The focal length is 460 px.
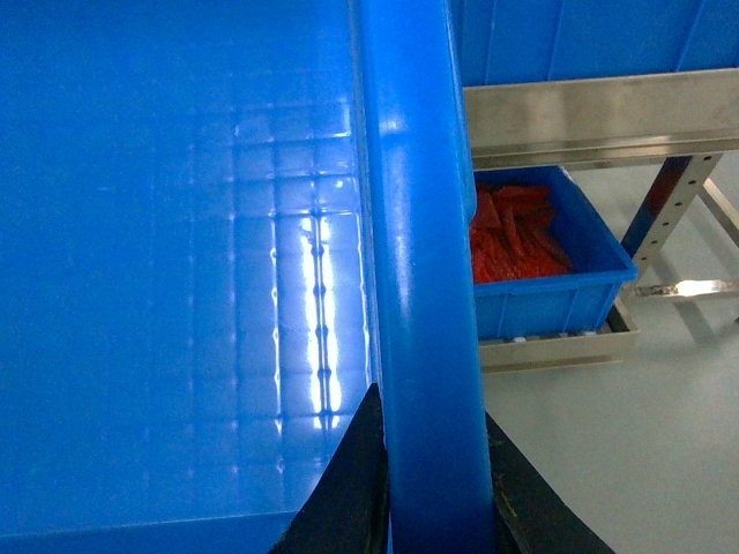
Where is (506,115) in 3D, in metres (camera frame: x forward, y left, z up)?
(0.499, -0.139, 0.185)

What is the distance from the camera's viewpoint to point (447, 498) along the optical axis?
68 mm

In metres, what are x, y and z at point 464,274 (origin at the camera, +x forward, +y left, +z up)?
(0.072, -0.014, 0.002)

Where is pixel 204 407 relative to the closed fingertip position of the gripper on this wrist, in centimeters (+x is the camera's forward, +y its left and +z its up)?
(12.0, 9.2, -3.6)

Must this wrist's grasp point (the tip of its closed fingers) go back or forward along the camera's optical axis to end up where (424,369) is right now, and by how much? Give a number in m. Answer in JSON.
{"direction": "back", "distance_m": 0.032}

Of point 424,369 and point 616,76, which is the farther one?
point 616,76

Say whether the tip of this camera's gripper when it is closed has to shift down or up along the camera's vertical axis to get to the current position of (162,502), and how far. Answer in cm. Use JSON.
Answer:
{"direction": "down", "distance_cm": 7.7}

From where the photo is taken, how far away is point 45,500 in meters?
0.213

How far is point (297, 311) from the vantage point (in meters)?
0.233

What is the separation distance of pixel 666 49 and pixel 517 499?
21.55 inches

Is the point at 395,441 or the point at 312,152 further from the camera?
the point at 312,152

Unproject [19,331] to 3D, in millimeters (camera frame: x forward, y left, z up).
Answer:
(234, 182, -23)

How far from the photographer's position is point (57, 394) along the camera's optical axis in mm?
226

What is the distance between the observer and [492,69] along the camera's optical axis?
18.56 inches

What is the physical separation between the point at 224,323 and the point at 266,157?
0.093 meters

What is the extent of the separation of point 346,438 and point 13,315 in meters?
0.242

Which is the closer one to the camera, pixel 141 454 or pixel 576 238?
pixel 141 454

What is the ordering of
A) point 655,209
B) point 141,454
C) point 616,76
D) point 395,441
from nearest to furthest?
point 395,441 < point 141,454 < point 616,76 < point 655,209

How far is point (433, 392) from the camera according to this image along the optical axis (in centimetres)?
6.9

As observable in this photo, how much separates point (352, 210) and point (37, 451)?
19.2 centimetres

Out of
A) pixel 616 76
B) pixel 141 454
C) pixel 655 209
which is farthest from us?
pixel 655 209

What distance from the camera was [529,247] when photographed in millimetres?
1052

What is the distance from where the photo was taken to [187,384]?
0.737 ft

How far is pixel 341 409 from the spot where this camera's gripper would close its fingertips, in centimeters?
12.5

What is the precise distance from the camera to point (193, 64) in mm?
265

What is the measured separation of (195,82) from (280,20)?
63 mm

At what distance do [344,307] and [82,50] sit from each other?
0.215 metres
